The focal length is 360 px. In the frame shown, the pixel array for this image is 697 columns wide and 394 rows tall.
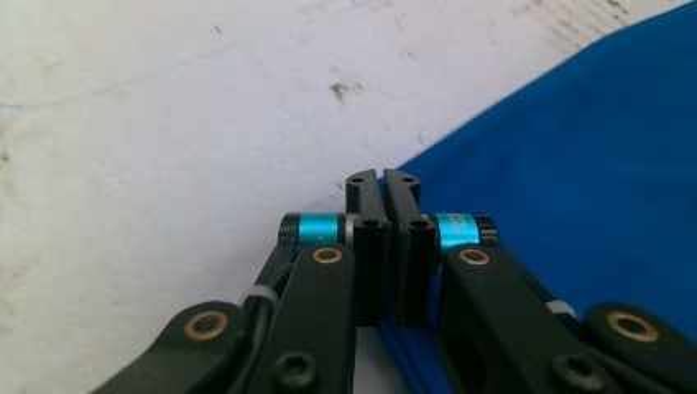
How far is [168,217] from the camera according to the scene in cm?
11.1

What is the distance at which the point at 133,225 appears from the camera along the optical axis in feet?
0.355

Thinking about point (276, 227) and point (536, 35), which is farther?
point (536, 35)

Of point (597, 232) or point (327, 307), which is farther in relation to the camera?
point (597, 232)

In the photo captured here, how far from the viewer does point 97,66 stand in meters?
0.132

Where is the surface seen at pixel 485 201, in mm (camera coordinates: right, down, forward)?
(45, 1, 117)

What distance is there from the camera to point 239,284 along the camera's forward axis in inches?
4.13

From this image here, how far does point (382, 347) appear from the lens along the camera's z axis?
88 millimetres

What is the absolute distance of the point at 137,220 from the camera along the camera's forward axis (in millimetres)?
109

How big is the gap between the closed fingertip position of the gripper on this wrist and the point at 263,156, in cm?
4.5

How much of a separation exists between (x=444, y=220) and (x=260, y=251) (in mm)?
57

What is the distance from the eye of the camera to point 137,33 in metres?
0.143

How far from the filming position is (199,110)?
0.130m

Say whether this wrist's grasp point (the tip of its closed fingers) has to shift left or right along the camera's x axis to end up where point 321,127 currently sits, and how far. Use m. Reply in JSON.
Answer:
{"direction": "left", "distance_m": 0.020}

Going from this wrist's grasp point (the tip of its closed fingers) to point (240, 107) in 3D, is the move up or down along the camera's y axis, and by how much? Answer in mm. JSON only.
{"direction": "up", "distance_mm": 36}

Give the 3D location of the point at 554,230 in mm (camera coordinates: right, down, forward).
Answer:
(67, 11, 115)

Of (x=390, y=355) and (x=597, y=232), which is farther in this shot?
(x=597, y=232)

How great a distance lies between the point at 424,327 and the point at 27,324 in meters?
0.103

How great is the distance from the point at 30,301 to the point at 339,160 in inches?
3.86

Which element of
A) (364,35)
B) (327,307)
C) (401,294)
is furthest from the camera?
(364,35)

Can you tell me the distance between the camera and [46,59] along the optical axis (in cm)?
13.0

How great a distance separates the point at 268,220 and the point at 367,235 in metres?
0.046

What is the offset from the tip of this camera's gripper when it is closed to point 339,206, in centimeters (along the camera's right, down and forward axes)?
(-1.3, 0.1, 1.0)

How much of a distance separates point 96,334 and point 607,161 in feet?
0.600

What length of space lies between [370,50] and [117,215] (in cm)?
11.8

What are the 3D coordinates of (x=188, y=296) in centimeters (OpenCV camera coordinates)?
(-4.6, 2.8, 10.2)

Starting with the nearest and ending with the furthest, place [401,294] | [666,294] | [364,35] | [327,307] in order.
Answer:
[327,307] → [401,294] → [666,294] → [364,35]
